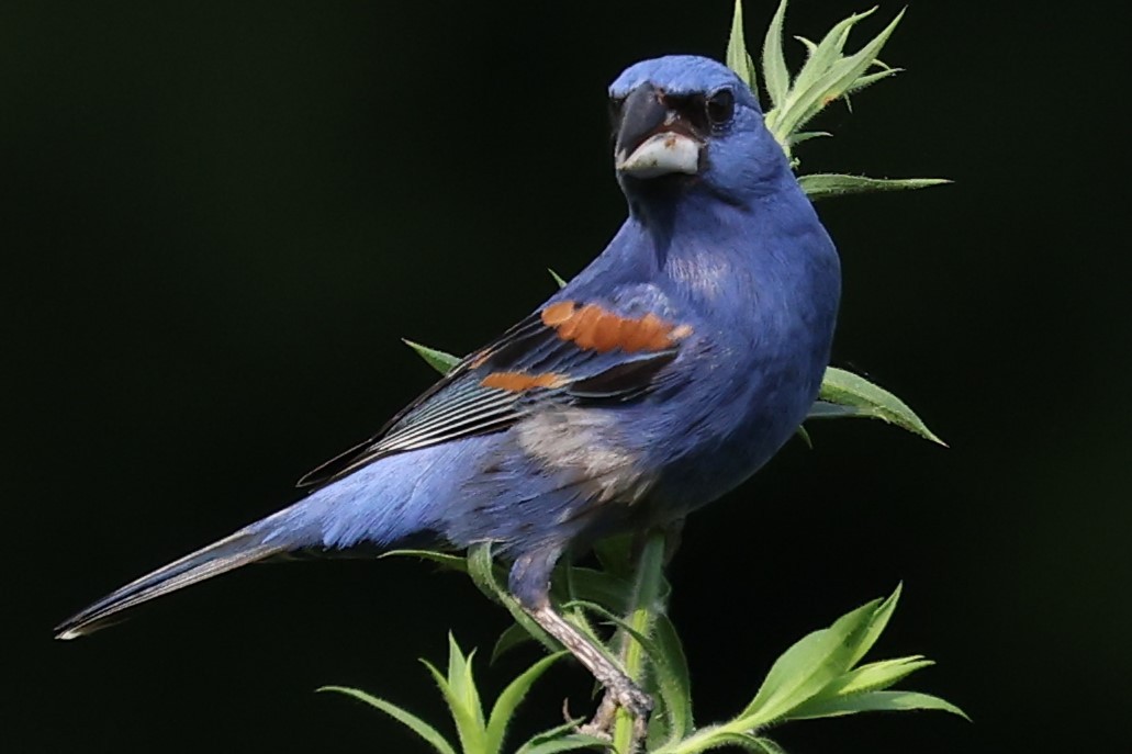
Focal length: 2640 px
(1) I need to know which is nearer the camera, the bird near (598, 372) or the green leaf near (878, 705).
Solution: The green leaf.
(2) Straight-line distance, the bird near (598, 372) to the green leaf near (878, 705)? Roughly is fine.
Solution: 0.10 metres.
(3) Give me the depth of the spot at (602, 274). Roughly is fine.
Solution: 0.47 metres.
(4) how far is it the spot at (582, 312) to the spot at (537, 330)
Roughly is fine.
Solution: 0.01 metres.
(5) please estimate depth for the spot at (582, 312)
Roughly is fine.
Solution: 0.47 metres.
(6) How far away does the spot at (813, 340) sit from the point where this was shot? Roughly is fine.
Solution: 0.45 metres.
(7) The spot at (537, 330) is less than 0.4 metres from camera, true?
Solution: No.
